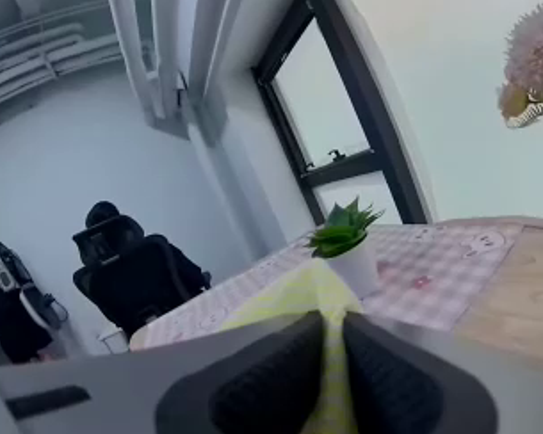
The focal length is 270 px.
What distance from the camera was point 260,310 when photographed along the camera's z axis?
5.13 inches

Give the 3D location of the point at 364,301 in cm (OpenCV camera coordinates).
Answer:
(15.0, 14.6, 43.0)

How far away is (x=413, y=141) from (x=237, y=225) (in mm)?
1788

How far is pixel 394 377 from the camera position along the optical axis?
0.073 m

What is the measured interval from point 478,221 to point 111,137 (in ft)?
9.755

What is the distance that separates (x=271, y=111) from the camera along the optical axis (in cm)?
182.2

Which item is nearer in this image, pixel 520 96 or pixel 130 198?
pixel 520 96

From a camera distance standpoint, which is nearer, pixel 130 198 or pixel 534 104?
pixel 534 104

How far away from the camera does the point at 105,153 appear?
2491 mm

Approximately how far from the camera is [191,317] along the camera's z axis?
2.510 feet

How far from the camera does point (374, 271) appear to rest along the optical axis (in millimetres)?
436

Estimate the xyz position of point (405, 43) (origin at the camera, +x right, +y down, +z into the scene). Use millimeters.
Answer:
(462, -631, 767)

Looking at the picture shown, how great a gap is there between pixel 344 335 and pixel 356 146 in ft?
4.344

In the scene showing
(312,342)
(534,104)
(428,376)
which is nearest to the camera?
(428,376)

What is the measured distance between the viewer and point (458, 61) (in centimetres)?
62.4

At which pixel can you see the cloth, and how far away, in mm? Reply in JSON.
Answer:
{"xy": [316, 303], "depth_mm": 118}

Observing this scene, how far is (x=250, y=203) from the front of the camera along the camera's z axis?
2.350 metres

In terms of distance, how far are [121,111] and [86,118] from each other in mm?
369
